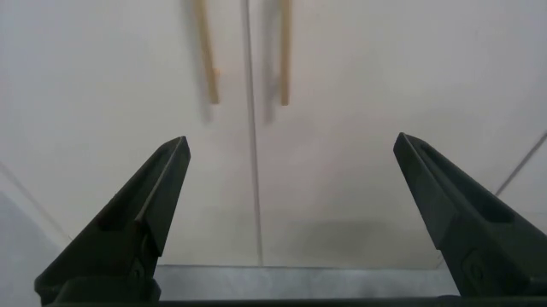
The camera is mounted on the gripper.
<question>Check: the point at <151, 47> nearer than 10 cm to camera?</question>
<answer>no</answer>
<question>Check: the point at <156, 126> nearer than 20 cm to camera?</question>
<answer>no</answer>
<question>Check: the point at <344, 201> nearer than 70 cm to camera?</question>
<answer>yes</answer>
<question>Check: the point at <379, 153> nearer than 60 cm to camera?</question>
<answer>yes</answer>
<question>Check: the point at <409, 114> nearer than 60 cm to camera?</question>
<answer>yes</answer>
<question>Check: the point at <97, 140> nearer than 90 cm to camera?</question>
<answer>yes</answer>
